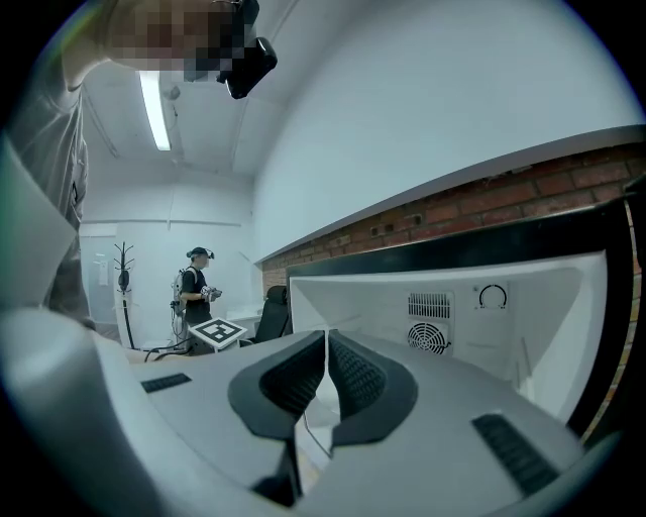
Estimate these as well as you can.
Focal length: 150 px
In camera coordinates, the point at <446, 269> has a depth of 8 cm.
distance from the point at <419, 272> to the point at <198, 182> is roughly 335 cm
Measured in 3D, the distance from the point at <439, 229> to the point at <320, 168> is 63 cm.
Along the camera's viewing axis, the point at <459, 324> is 21 cm out.
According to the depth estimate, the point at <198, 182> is 207 cm from the camera.
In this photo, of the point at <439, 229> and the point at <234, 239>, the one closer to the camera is the point at <439, 229>.
